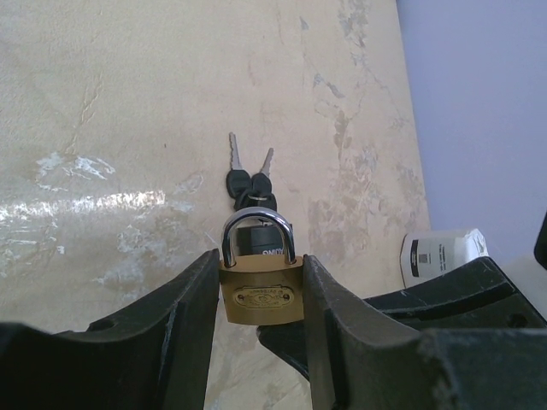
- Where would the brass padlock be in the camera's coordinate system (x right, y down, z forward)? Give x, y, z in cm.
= [-0.7, 3.3, 14.0]
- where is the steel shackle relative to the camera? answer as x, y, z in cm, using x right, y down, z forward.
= [-1.0, 0.2, 13.5]
